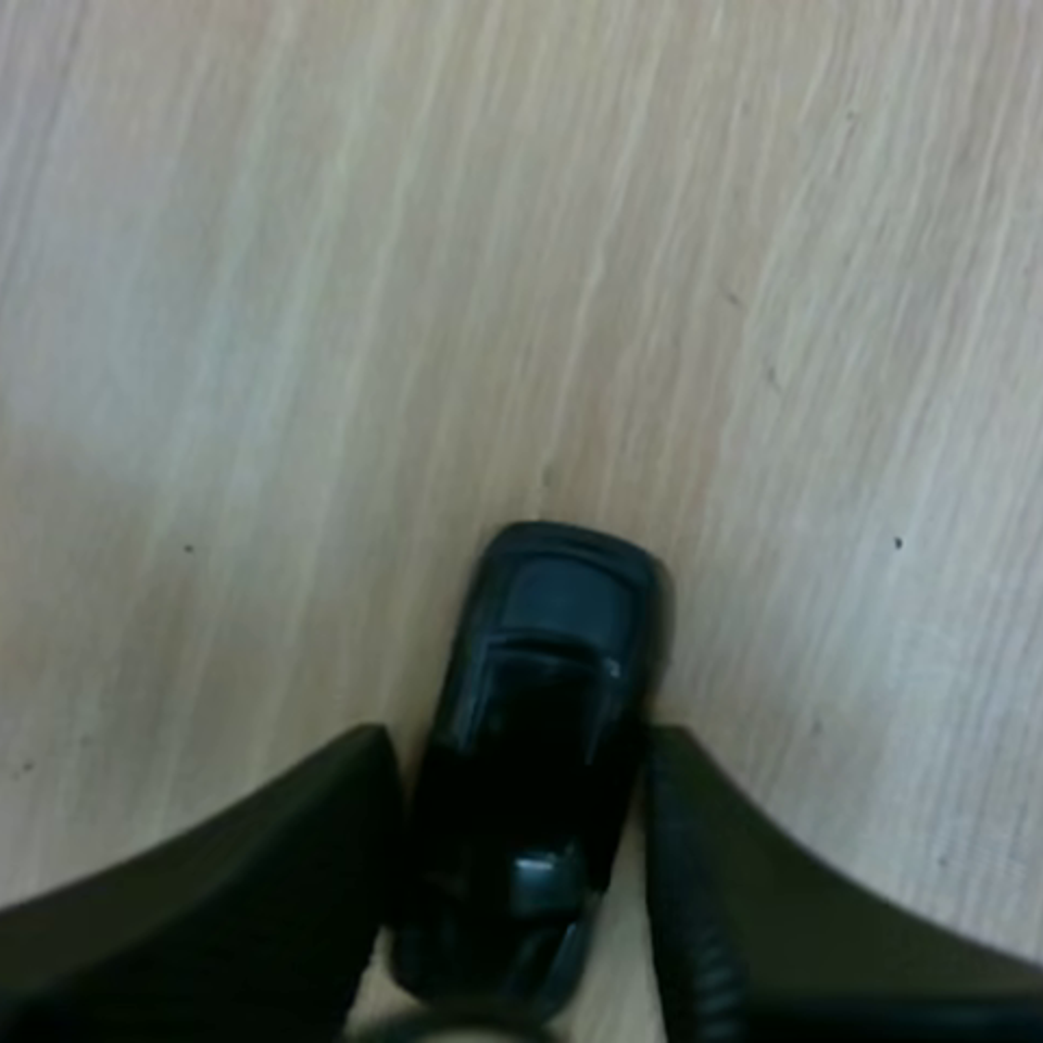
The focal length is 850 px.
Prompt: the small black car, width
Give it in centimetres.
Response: 2.7 centimeters

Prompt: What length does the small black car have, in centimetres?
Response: 6.0 centimeters

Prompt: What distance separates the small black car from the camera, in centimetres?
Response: 10.8 centimeters

